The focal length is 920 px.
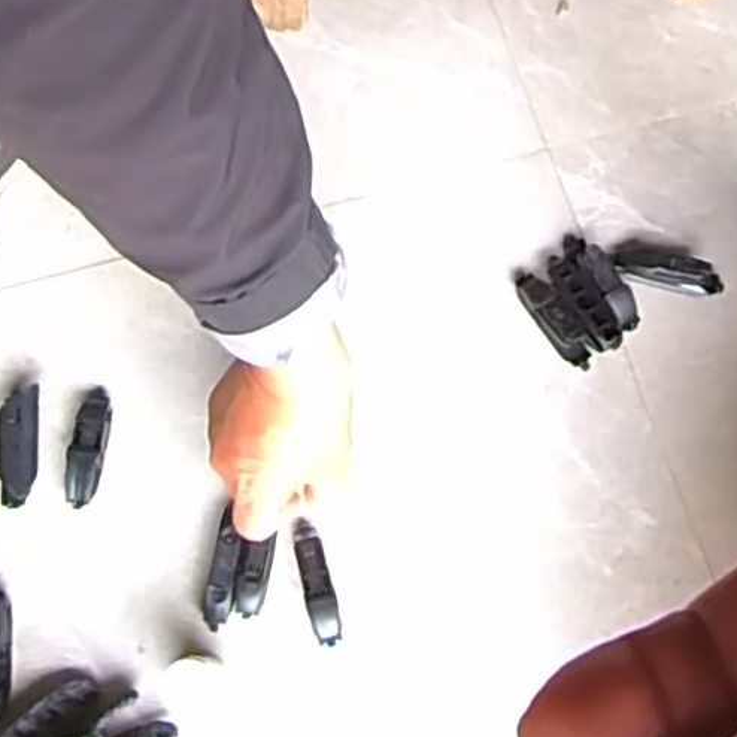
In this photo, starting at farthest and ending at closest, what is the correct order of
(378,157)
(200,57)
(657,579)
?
(378,157)
(657,579)
(200,57)

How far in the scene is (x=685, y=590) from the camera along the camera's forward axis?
0.62 metres

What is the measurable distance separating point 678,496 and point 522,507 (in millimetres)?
109

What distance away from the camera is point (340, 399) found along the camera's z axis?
0.54 metres

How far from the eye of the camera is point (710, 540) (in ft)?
2.07

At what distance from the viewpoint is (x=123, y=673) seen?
1.929ft

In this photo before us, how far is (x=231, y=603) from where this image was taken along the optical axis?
1.966 ft

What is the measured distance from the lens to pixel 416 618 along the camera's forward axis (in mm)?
611

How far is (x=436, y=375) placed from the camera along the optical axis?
668 mm

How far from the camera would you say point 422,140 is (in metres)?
0.72

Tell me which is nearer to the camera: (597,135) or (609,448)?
(609,448)

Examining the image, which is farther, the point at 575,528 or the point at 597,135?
the point at 597,135

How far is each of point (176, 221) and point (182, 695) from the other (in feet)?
1.10

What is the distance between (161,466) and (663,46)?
1.700 feet

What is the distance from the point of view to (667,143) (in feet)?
2.38

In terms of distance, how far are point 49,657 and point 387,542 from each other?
23.5 cm

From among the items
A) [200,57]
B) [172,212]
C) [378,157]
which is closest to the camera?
[200,57]

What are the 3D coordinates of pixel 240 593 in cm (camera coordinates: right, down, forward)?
(-8.2, 14.5, 59.0)

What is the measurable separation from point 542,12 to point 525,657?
1.656 feet

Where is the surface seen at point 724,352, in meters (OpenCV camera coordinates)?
(0.261, -0.011, 0.680)

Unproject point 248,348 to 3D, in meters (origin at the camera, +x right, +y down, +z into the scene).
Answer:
(-0.063, -0.011, 0.479)

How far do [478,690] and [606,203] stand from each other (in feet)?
1.21

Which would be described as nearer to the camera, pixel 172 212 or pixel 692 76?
pixel 172 212
